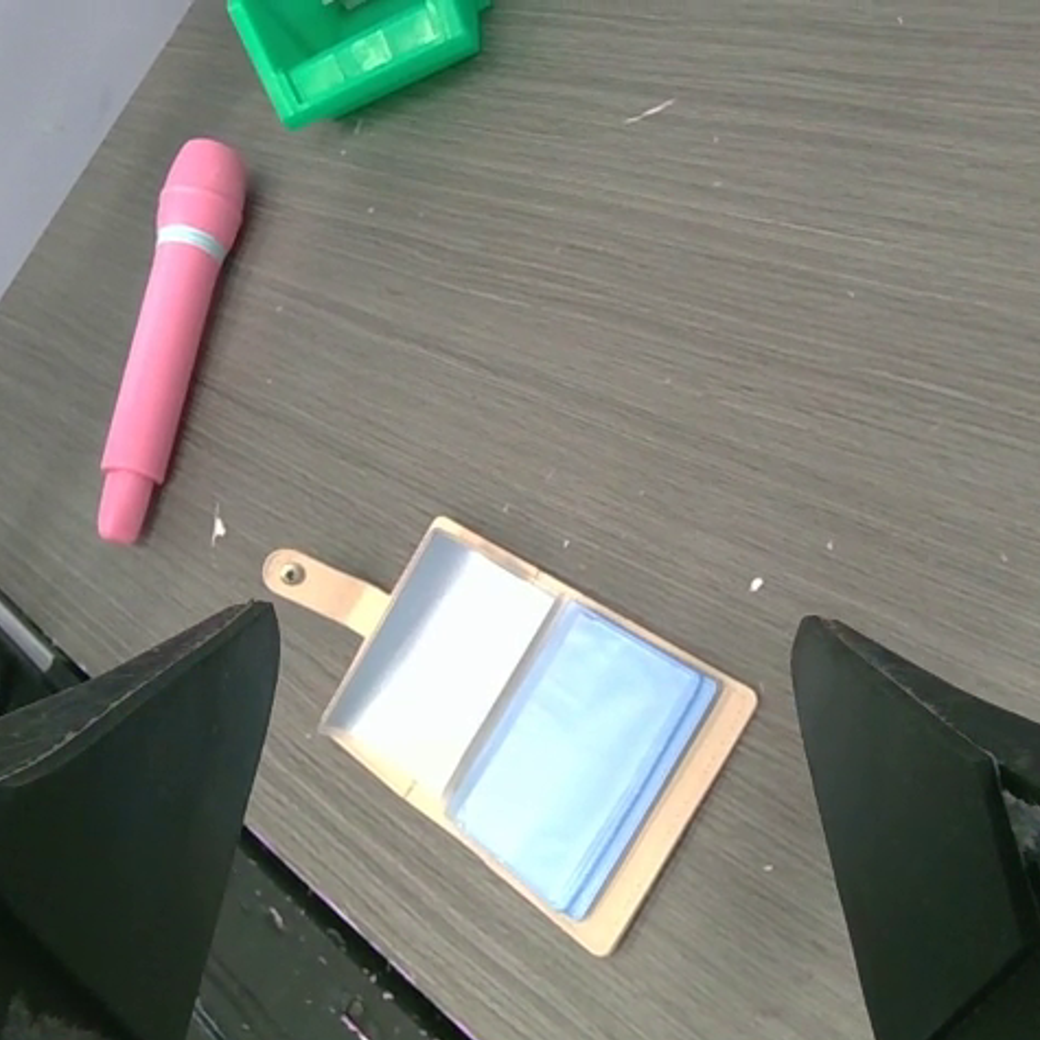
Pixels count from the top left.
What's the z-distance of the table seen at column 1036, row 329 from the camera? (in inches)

12.9 inches.

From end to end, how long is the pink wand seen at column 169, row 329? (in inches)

9.2 inches.

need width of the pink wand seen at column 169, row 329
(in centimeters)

3.5 centimeters.

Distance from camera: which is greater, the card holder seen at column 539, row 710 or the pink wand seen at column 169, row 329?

The pink wand.

